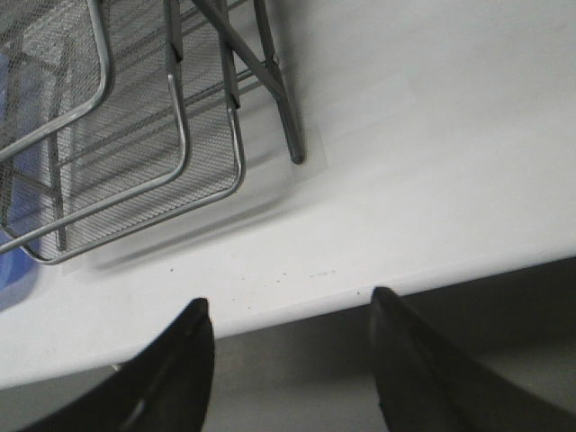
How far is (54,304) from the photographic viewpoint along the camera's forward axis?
452 millimetres

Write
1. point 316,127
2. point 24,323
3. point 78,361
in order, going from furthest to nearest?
point 24,323, point 78,361, point 316,127

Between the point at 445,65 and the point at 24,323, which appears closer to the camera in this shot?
the point at 445,65

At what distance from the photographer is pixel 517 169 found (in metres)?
0.273

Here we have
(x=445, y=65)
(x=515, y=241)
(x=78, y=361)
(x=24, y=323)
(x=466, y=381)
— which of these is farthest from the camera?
(x=24, y=323)

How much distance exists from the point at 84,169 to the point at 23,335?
184mm

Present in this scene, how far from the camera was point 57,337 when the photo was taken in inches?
17.19

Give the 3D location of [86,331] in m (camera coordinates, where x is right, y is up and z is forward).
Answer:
(-0.193, -0.118, 0.419)

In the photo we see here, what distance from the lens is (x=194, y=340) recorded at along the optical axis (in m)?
0.095

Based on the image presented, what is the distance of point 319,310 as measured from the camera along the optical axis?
31.5cm

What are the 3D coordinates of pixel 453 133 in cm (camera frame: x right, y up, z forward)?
(10.9, 4.9, 29.9)

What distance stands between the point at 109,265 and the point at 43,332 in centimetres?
10.3

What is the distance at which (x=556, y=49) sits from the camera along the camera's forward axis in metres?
0.282

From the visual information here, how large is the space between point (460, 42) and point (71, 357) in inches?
16.91

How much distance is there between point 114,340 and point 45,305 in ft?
0.372

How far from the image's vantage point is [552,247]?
0.253 meters

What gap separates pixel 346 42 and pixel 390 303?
30.6 cm

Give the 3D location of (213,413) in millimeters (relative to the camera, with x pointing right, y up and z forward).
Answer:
(-192, -511, 1096)

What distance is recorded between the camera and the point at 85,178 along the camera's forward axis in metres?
0.450

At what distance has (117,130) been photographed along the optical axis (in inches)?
17.64

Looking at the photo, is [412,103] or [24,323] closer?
[412,103]

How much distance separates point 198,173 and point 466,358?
0.298 meters

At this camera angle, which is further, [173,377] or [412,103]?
[412,103]
